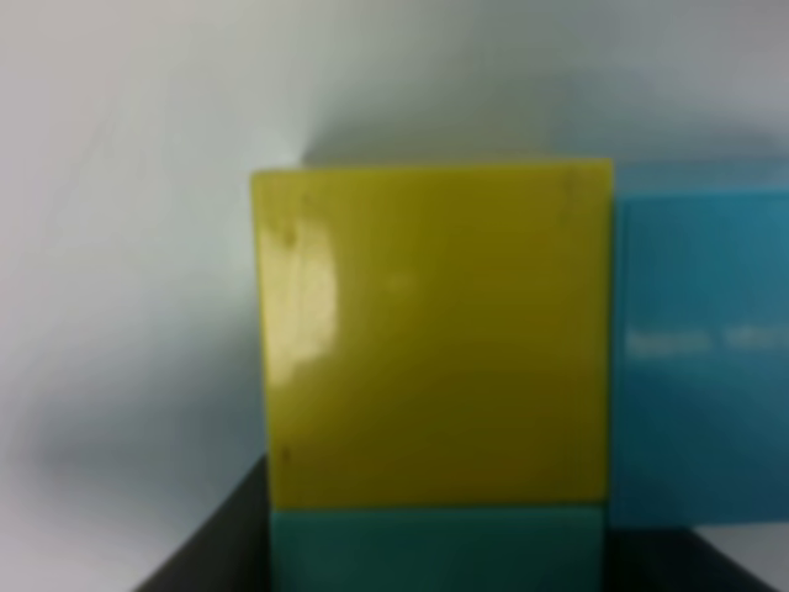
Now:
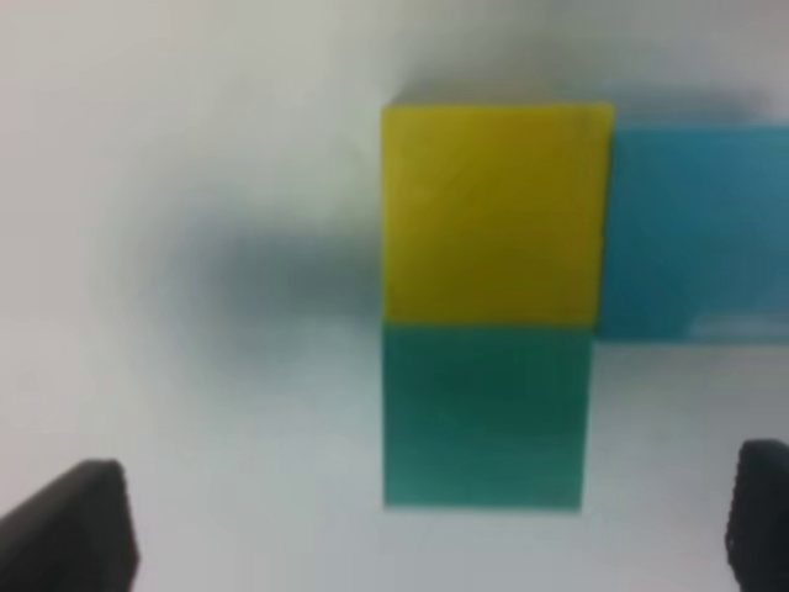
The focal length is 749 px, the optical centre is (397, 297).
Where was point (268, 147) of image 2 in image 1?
[128, 204]
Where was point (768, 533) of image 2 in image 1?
on the gripper
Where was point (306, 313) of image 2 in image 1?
[202, 433]
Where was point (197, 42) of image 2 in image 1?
[14, 62]
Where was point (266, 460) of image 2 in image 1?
out of view
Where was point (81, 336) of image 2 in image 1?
out of view
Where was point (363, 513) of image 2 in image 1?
out of view
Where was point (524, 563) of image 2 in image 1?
out of view
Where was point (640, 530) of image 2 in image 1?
out of view
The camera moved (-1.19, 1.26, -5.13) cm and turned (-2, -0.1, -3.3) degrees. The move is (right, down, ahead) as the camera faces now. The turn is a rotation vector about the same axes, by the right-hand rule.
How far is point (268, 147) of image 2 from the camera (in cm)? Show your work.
Same point in image 1: (128, 204)
Lens distortion: small
With the camera's turn undone = (128, 204) rotated by (2, 0.1, 3.3) degrees = (135, 162)
Disparity in x = 135 - 268 = -133 px
Pixels from centre = 135 - 397 = -262 px
Depth = (focal length * move right - pixels from centre * move ahead) / disparity = (749 * (-1.19) - (-262) * (-5.13)) / (-133) = (-891.31 - 1344.06) / (-133) = -2235.37 / (-133) = 16.8 cm
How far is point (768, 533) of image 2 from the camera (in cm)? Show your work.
Same point in image 1: it moves with the camera, so can't triangulate
Depth by eye: about 10.8 cm
